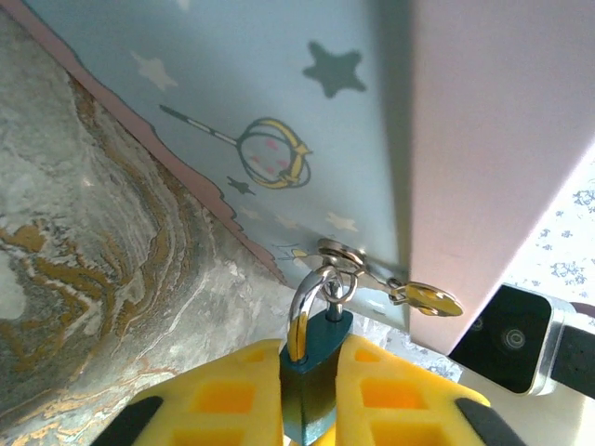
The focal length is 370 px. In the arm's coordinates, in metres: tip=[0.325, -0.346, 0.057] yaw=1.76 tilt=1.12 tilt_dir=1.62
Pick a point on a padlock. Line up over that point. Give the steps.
Padlock: at (314, 376)
Spot straight below the gripper: (184, 309)
Error right in the picture ~ -0.006 m, ignoring height (the point only appears right of the landing spot because of the viewpoint)
Error up in the picture ~ 0.004 m
Picture right, in the arm's axes = (cos(yaw), sin(yaw)) = (cos(1.76), sin(1.76)) = (-0.188, 0.982)
Picture up, in the arm's axes = (-sin(yaw), cos(yaw)) = (-0.982, -0.188)
Move = error right * picture right + error up * picture up = -0.006 * (-0.188, 0.982) + 0.004 * (-0.982, -0.188) = (-0.003, -0.007) m
New position = tip + move = (0.325, -0.346) + (-0.003, -0.007) = (0.322, -0.353) m
Length of the move = sqrt((-0.003)**2 + (-0.007)**2) = 0.008 m
Lined up already (within 0.02 m)? 0.008 < 0.02, so yes
